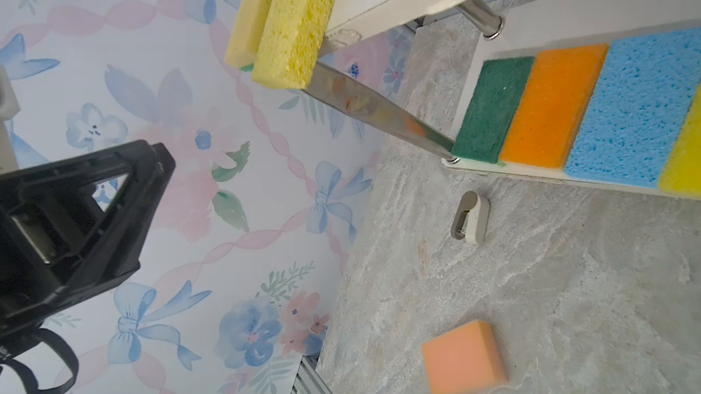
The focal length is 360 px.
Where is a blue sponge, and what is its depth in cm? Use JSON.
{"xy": [654, 66], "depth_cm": 30.1}
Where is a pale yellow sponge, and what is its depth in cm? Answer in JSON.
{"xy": [299, 37], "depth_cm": 20.9}
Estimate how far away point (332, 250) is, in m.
0.794
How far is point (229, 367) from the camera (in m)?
0.735
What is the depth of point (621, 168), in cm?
30.6
